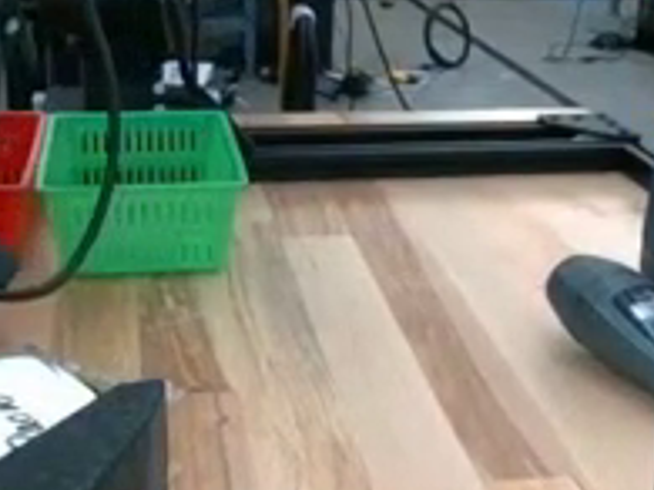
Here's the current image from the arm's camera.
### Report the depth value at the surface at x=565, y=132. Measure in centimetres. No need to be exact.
85 cm.

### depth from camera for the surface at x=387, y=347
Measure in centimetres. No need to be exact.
54 cm.

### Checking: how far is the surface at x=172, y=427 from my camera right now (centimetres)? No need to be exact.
46 cm.

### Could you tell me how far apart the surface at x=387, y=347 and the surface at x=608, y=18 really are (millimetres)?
5244 mm.

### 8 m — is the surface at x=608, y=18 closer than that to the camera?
Yep.

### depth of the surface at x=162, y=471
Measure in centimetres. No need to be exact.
10 cm.

